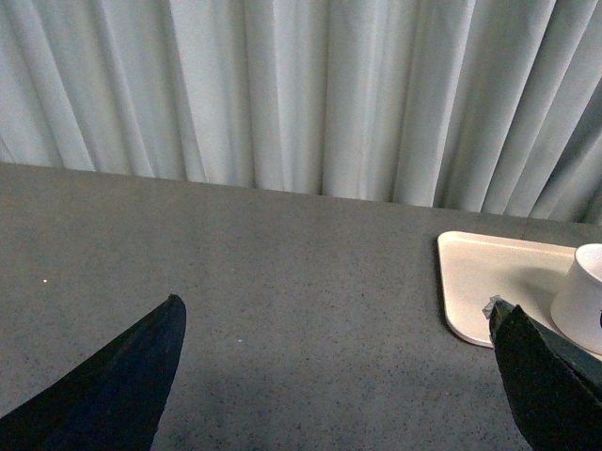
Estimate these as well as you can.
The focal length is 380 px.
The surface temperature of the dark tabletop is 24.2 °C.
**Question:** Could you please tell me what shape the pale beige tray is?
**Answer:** The part of the tray in view looks like a rectangle with rounded corners.

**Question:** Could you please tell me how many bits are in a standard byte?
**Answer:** Eight bits

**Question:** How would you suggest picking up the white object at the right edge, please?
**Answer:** Please move it fully into view first, then grip it gently by its sides and lift it slowly.

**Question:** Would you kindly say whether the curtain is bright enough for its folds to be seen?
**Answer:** Yes, the lighting is good enough to see the curtain's vertical folds clearly.

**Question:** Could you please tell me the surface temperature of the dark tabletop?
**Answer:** The surface temperature of the dark tabletop is 24.2 °C.

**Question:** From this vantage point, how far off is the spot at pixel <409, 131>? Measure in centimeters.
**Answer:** 62.0

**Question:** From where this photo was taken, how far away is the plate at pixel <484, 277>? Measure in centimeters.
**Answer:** 50.1

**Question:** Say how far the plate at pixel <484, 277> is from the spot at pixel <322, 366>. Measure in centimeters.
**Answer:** 27.1

